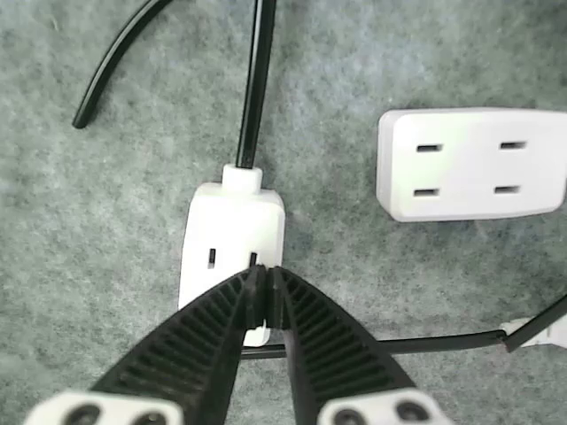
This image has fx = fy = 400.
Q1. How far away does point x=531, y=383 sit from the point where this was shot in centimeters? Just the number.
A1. 15.3

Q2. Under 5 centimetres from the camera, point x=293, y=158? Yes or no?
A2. no

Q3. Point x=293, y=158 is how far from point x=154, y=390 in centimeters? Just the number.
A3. 7.2

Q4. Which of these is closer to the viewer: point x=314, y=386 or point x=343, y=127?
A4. point x=314, y=386

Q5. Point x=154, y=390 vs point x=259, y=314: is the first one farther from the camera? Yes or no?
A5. no

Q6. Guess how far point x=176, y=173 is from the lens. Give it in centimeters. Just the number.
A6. 12.3

